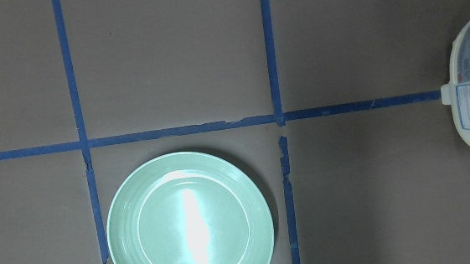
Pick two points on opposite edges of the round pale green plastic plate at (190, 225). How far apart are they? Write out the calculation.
Actual size ≈ 20.4 cm
Edges: (107, 233), (273, 233)
Size in pixels = 273 − 107 = 166 px
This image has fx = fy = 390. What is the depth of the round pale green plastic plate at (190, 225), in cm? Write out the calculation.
Distance from the camera = focal length × actual size ÷ size in pixels = 390 × 20.4 ÷ 166 = 47.9 cm
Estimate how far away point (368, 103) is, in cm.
43.9
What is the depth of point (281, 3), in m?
0.430
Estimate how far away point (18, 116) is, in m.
0.480
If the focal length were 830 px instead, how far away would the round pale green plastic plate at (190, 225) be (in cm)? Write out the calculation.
Distance from the camera = focal length × actual size ÷ size in pixels = 830 × 20.4 ÷ 166 = 102.0 cm
